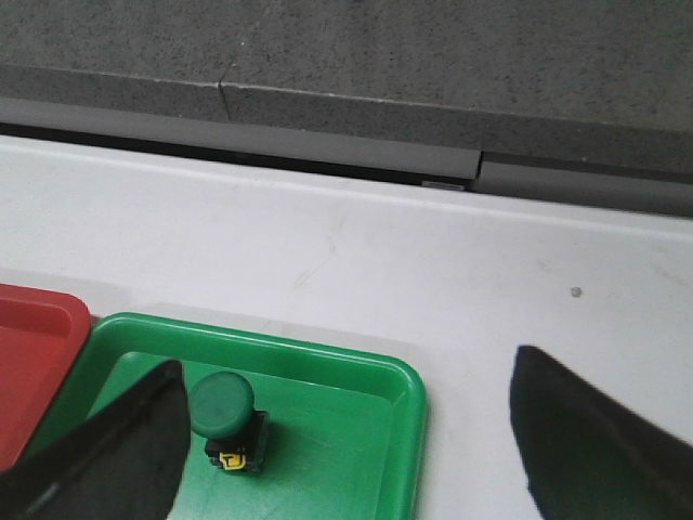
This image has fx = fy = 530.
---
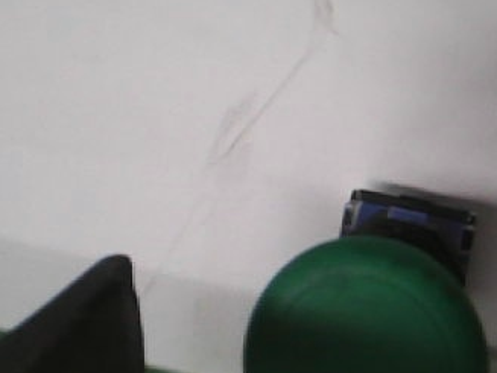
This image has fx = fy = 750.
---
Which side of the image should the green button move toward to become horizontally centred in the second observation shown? left
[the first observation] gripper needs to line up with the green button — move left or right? left
